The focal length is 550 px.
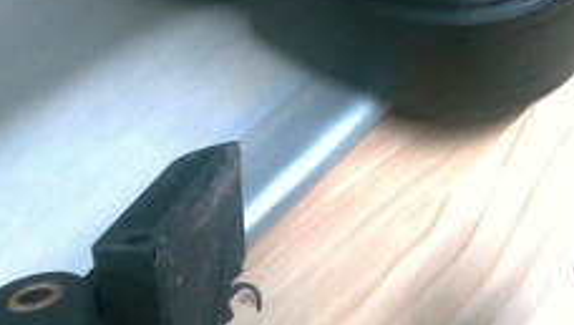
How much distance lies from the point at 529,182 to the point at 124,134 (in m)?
0.118

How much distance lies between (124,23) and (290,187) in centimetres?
8.7

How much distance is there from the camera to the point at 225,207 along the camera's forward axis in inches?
3.64

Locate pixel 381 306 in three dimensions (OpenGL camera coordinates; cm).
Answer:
(2.4, -3.6, -13.4)

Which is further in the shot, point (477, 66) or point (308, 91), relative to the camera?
point (308, 91)

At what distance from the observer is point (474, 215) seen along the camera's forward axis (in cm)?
14.2

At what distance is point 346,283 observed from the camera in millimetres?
138

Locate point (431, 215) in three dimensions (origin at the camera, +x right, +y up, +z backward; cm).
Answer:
(3.9, -1.4, -14.4)

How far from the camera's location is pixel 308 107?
16.7 centimetres

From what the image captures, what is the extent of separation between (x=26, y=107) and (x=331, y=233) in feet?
0.339

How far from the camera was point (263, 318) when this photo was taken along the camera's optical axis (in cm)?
13.6

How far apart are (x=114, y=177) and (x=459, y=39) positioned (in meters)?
0.102

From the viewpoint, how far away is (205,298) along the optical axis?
0.085 meters

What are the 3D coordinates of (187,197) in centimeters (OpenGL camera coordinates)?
(-1.4, -0.5, -8.3)

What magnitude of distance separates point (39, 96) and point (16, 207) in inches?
1.51

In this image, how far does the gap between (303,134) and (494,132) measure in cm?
5.7

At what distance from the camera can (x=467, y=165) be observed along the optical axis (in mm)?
150

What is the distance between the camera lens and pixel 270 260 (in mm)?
145

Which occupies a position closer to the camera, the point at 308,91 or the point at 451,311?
the point at 451,311

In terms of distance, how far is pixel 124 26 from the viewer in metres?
0.193
